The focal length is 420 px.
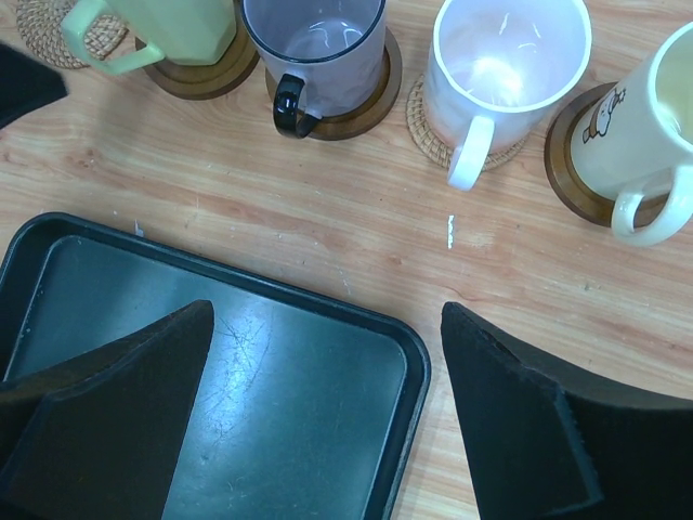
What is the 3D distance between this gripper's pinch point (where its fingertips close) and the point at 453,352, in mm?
45

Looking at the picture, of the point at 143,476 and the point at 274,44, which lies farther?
the point at 274,44

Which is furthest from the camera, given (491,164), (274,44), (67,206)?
(67,206)

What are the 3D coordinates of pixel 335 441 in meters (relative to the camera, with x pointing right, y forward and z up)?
(-0.006, 0.314, -0.138)

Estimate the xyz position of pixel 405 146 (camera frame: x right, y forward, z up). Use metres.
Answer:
(0.049, 0.334, 0.088)

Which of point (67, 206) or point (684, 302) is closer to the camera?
point (684, 302)

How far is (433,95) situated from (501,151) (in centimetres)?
8.4

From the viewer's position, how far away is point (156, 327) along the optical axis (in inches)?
4.50

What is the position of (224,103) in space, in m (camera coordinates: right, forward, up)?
(-0.100, 0.352, 0.129)

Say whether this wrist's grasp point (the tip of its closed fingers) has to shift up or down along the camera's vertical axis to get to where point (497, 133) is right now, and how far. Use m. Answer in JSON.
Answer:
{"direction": "up", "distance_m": 0.096}

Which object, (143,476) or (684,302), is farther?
(684,302)

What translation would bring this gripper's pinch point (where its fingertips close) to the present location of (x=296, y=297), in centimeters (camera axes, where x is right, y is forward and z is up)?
(-2.8, 16.0, -1.0)

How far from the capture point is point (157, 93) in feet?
1.177

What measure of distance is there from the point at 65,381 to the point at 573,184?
328mm

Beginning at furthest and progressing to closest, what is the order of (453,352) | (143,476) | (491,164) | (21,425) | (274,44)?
(491,164), (274,44), (453,352), (143,476), (21,425)

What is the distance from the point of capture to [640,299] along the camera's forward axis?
1.005ft

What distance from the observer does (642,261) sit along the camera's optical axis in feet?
1.013

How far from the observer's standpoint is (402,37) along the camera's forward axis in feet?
1.128

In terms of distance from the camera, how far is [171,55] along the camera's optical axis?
1.040 feet

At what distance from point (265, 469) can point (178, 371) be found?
23.6 centimetres

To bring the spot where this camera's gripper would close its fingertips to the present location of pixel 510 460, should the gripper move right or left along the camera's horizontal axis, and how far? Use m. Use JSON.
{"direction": "right", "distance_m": 0.042}

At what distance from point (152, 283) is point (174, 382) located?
249 millimetres

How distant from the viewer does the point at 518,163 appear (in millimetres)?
325

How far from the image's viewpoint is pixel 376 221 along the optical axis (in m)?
0.330

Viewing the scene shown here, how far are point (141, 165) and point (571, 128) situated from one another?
0.344 meters

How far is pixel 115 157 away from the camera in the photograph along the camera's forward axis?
35.7cm

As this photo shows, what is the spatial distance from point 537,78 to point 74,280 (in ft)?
1.271
